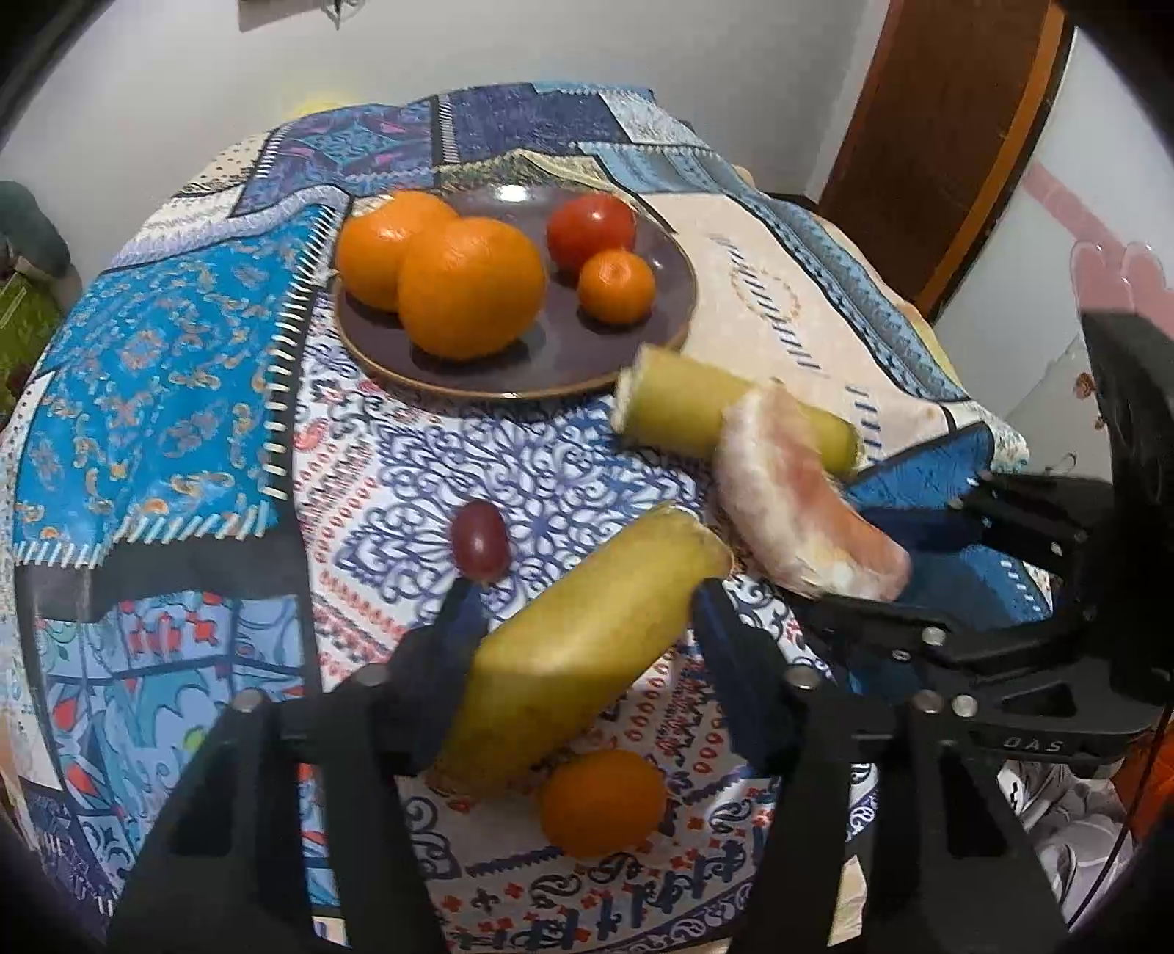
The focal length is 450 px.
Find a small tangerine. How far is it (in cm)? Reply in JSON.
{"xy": [615, 285], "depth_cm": 19.6}
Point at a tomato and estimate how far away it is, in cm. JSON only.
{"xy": [591, 228], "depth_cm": 20.5}
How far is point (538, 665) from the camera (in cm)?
10.1
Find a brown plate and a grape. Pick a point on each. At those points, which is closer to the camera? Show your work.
Brown plate: pixel (654, 243), depth ≈ 24.7 cm
Grape: pixel (479, 540), depth ≈ 13.8 cm
Depths: 13.8 < 24.7
Closer: grape
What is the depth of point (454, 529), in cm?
14.1
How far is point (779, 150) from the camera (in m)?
1.503
